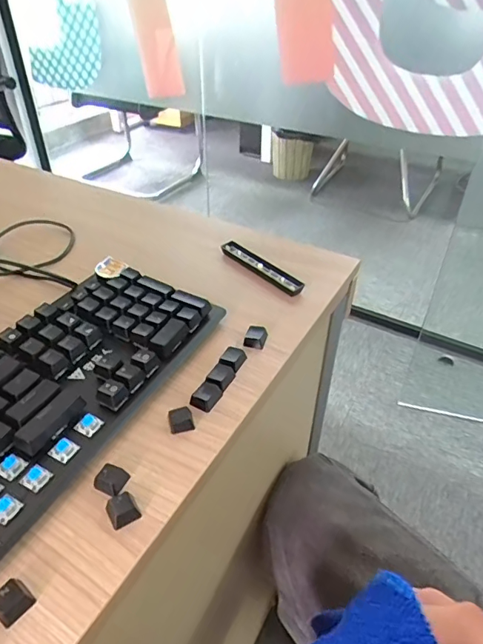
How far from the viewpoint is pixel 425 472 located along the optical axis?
1.199 metres

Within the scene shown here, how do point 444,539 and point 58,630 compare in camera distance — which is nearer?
point 58,630

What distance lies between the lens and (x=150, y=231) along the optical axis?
57.7cm

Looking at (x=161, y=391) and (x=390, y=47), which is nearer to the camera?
(x=161, y=391)

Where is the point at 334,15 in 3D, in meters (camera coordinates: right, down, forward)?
(0.245, -0.808, 1.239)

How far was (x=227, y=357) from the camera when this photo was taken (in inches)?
15.56

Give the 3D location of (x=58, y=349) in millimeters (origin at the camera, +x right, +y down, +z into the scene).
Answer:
(-142, 22, 365)

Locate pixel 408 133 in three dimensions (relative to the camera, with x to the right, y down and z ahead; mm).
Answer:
(464, -524, 1307)

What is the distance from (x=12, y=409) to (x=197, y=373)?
0.141 metres

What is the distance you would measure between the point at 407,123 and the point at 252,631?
123.1 centimetres

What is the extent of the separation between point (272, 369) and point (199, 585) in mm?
446

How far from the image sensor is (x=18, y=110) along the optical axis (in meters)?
1.923

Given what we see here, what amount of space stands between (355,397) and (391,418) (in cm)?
11.8

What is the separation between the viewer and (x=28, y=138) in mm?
2009

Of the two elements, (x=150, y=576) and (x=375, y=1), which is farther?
(x=375, y=1)

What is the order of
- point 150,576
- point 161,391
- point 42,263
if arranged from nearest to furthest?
1. point 161,391
2. point 42,263
3. point 150,576

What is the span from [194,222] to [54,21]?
1.574m

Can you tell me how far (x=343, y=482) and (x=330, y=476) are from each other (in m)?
0.017

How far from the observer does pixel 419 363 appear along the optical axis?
1.533 m

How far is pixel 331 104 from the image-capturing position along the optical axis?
1398mm

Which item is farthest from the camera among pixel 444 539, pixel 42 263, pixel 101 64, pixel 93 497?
pixel 101 64

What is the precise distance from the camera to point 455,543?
42.47 inches

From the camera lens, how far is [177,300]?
1.379 feet
